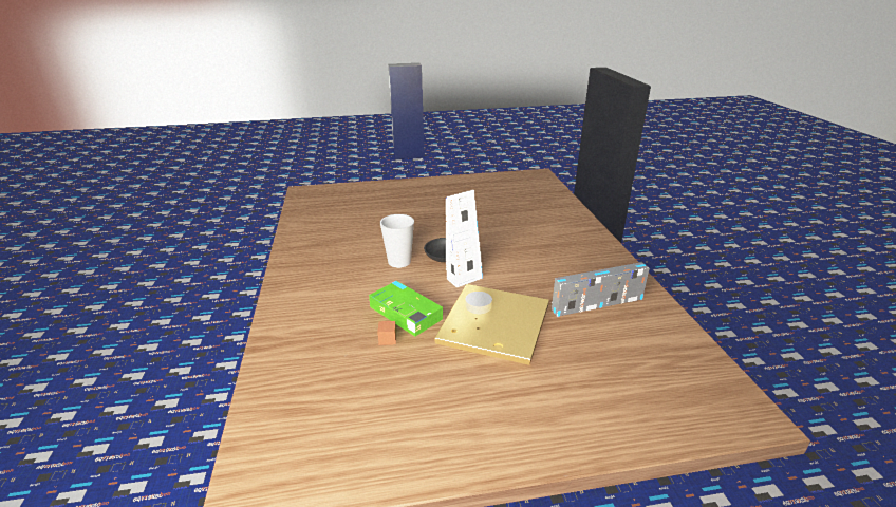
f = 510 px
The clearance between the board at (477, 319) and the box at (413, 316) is 1.0 centimetres.
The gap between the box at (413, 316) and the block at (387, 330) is 1.7 centimetres.
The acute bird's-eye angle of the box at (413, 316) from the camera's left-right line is 44°.
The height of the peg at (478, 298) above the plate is 1.6 centimetres.
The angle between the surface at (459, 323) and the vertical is 89°.
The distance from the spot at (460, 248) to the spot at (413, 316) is 18.1 centimetres.
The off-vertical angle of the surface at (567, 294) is 0°.
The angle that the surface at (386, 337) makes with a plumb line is 1°.
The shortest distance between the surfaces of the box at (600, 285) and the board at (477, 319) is 0.7 centimetres.
